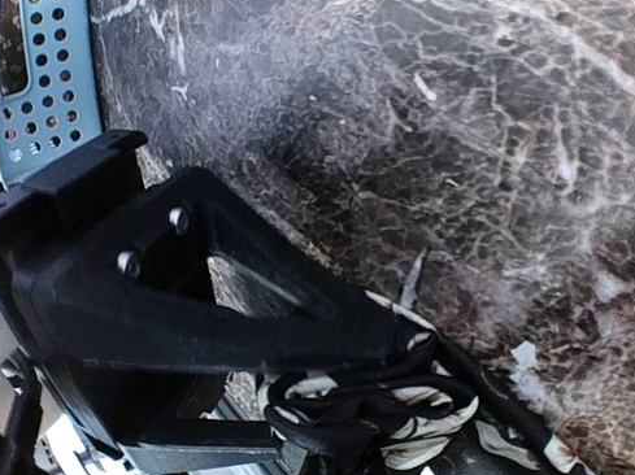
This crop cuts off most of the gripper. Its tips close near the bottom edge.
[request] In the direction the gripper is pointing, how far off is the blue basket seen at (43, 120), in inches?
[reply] About 7.9 inches
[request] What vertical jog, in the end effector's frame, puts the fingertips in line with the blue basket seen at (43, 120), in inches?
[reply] 2.1 inches up
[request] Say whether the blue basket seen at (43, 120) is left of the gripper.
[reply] Yes
